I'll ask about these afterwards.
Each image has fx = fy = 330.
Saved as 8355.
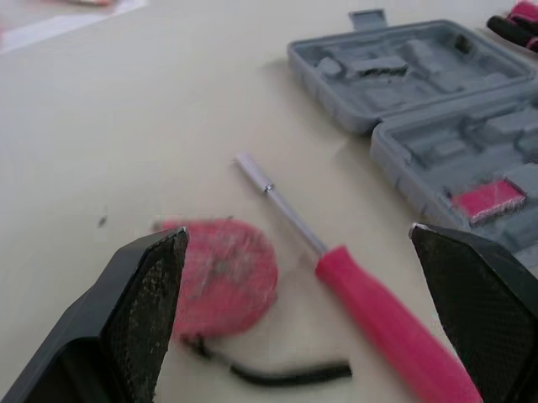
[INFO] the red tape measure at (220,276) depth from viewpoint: 157 millimetres
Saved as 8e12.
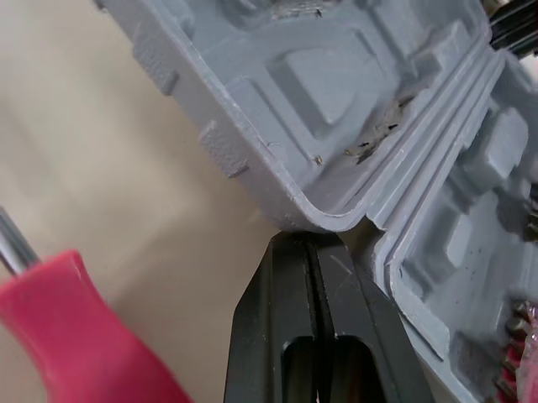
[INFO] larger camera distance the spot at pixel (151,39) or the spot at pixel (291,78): the spot at pixel (291,78)
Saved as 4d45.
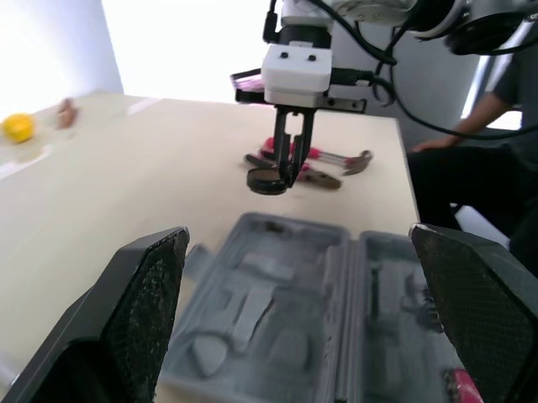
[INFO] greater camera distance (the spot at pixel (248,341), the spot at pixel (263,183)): the spot at pixel (263,183)
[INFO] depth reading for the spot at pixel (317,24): 264 millimetres
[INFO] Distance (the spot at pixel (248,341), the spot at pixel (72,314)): 191 millimetres
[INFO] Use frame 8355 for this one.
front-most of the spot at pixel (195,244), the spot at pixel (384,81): the spot at pixel (195,244)
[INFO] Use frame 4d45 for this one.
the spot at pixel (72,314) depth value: 59 millimetres
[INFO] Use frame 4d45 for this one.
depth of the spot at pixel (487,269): 68 millimetres
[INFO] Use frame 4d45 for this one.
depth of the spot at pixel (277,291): 275 millimetres
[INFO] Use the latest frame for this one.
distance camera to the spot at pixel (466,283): 75 millimetres
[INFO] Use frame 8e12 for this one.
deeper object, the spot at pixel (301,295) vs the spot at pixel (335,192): the spot at pixel (335,192)
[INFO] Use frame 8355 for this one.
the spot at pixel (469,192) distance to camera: 199 millimetres
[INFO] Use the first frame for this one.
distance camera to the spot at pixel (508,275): 65 millimetres
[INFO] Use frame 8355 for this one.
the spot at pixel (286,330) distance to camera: 153 millimetres
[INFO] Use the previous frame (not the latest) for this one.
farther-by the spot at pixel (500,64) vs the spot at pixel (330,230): 103 millimetres
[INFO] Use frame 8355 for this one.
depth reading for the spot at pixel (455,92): 285 millimetres
